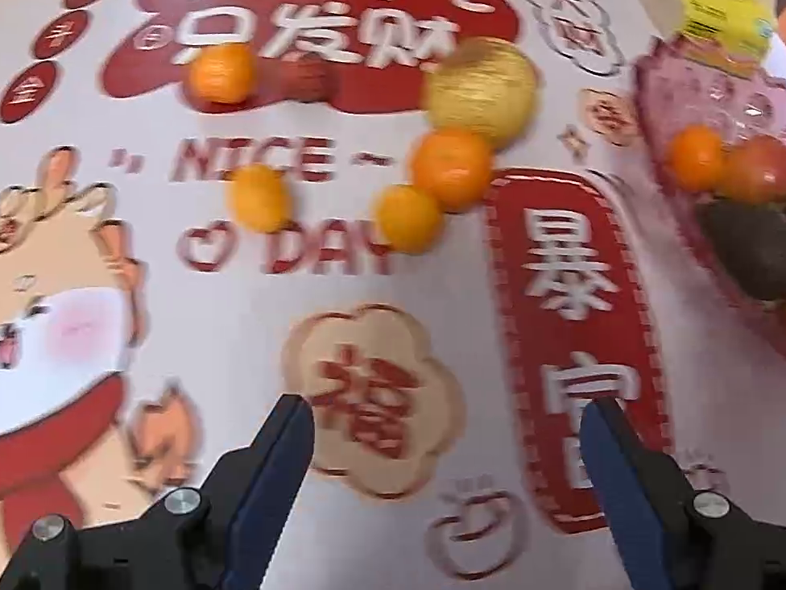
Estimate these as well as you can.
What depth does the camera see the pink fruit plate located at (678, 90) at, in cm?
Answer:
About 31.3cm from the camera.
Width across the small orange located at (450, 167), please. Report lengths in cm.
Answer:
Close to 4.2cm.
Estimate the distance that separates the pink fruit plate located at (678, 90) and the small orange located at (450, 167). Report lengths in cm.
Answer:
Roughly 19.8cm.
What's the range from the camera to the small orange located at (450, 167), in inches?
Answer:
Looks like 9.7in.
